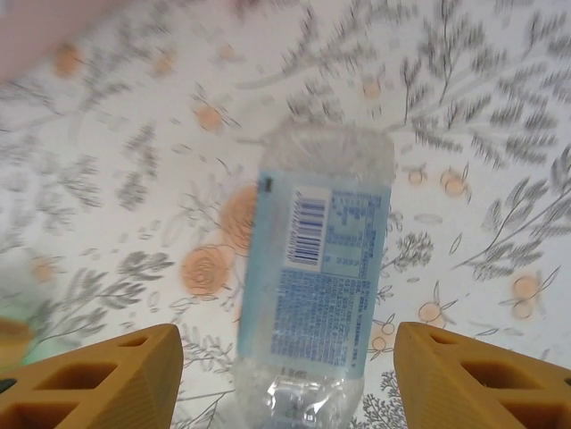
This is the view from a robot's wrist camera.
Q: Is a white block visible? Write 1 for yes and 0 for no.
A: 0
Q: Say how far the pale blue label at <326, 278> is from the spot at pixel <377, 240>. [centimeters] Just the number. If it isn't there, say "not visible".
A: 2.5
